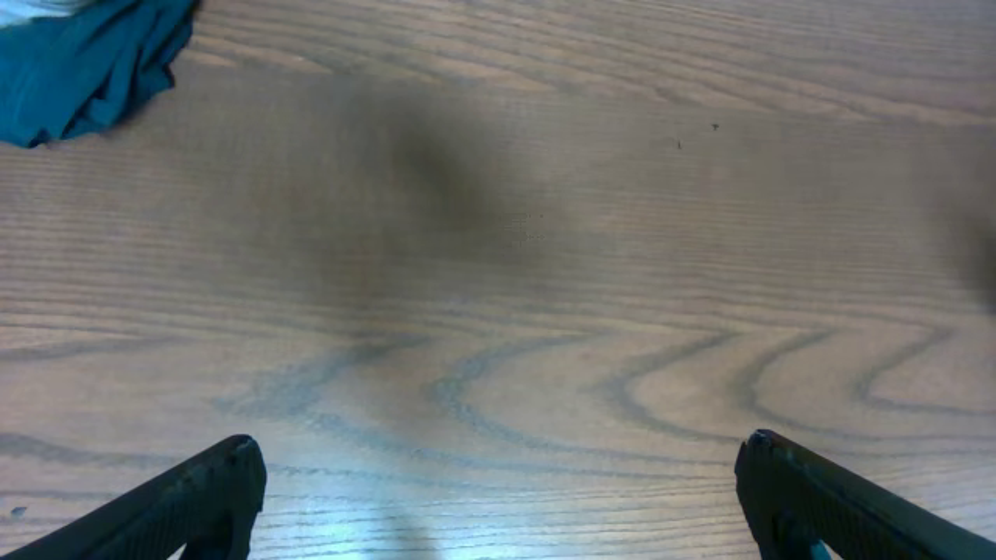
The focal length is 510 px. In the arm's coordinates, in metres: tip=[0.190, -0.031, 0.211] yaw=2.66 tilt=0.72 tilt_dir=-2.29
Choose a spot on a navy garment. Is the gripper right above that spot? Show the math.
Navy garment: pixel (84, 61)
Spot straight below the gripper: (425, 420)
Error right in the image ≈ -0.202 m
Error up in the image ≈ 0.197 m
Image right, in the arm's axes = (cos(yaw), sin(yaw)) = (cos(2.66), sin(2.66)) = (-0.886, 0.463)
Image up, in the arm's axes = (-sin(yaw), cos(yaw)) = (-0.463, -0.886)
Move = error right * image right + error up * image up = -0.202 * (-0.886, 0.463) + 0.197 * (-0.463, -0.886) = (0.088, -0.268) m
Target = tip + move = (0.190, -0.031) + (0.088, -0.268) = (0.278, -0.299) m
Length of the move = sqrt(0.088^2 + (-0.268)^2) = 0.282 m
Lined up (within 0.02 m)? 0.282 >= 0.02, so no
